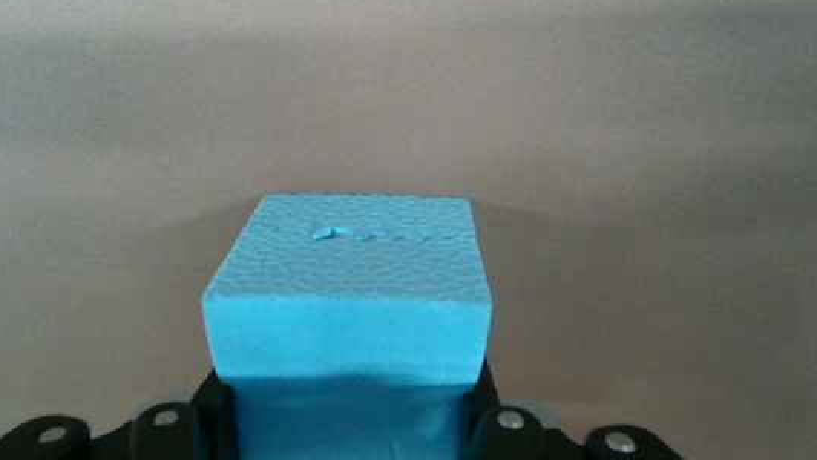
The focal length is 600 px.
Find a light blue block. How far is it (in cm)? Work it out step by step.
Position in the image: (347, 305)
Edge pixels: (212, 358), (483, 358)
Size in the image = 483 - 212 = 271 px
Real size ≈ 5.7 cm
Distance = focal length * real size / size in the image = 600 * 5.7 / 271 = 12.6 cm
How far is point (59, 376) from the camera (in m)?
0.195
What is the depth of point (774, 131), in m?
0.160
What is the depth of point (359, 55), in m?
0.158
